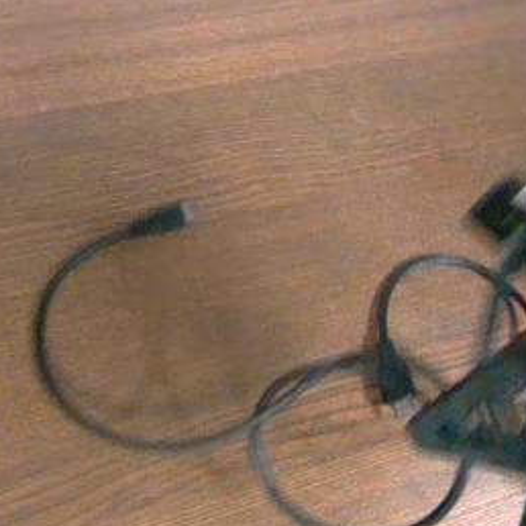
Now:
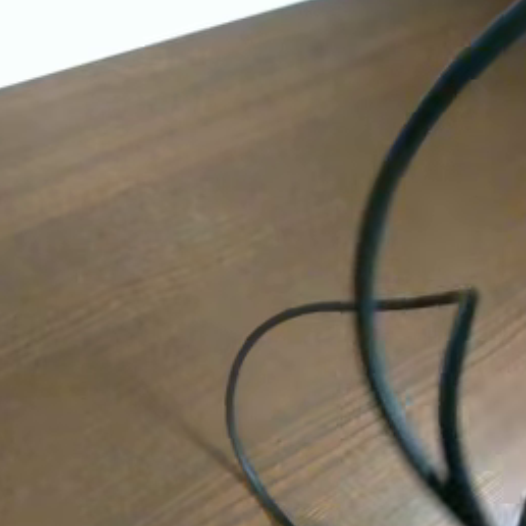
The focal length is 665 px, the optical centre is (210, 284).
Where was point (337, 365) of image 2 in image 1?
[469, 305]
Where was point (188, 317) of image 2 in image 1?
[327, 217]
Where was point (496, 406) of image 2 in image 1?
out of view
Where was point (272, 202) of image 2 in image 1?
[439, 121]
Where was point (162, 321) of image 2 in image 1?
[300, 215]
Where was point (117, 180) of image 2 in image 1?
[283, 60]
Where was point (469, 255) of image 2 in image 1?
out of view
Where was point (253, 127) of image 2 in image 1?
[437, 36]
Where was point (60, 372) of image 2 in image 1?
[189, 240]
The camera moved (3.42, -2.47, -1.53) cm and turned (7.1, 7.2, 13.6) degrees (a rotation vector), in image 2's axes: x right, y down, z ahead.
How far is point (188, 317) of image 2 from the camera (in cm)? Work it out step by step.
Same point in image 1: (327, 217)
Lens distortion: small
With the camera's turn undone = (327, 217) rotated by (-7.1, -7.2, -13.6) degrees = (234, 284)
Disparity in x = 234 - 188 = 46 px
Pixels from centre = 234 - 210 = 24 px
Depth = (focal length * move right - pixels from centre * move ahead) / disparity = (665 * 3.42 - 24 * (-1.53)) / 46 = (2274.3 - (-36.72)) / 46 = 2311.02 / 46 = 50.2 cm
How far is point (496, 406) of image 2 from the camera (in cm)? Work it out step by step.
Same point in image 1: out of view, so can't triangulate
Depth: about 51.2 cm
